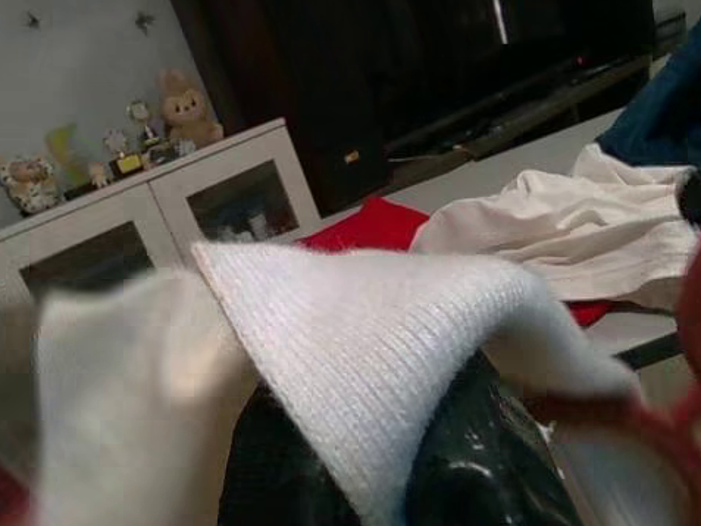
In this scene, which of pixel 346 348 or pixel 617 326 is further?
pixel 617 326

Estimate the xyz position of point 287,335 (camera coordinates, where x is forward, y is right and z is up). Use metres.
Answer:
(0.064, -0.007, -0.008)

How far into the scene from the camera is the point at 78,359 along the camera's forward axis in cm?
10.6

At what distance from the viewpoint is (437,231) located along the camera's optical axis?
0.515 meters

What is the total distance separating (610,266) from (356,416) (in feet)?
1.361

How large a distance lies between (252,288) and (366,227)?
74.9 cm

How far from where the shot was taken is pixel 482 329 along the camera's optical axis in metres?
0.070

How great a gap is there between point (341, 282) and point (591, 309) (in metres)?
0.398

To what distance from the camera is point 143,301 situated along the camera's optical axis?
0.109m

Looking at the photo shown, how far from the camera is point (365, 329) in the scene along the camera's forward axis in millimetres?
64

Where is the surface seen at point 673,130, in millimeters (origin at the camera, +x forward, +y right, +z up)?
(655, 349, 144)

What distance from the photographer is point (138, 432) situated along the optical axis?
0.329 feet

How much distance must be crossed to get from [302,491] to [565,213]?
443 millimetres

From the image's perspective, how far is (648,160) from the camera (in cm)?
63.9

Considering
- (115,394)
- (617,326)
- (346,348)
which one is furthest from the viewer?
(617,326)

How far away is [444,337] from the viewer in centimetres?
6.5

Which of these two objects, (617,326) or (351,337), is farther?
(617,326)

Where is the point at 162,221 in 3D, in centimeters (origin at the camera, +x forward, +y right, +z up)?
(123.3, -40.1, 8.8)

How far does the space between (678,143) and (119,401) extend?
69.4 cm

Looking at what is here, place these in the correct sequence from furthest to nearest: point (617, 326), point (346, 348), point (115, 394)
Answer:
point (617, 326) > point (115, 394) > point (346, 348)

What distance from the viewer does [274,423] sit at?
0.203ft

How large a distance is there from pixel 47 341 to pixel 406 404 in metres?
0.079

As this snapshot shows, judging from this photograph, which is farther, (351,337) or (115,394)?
(115,394)
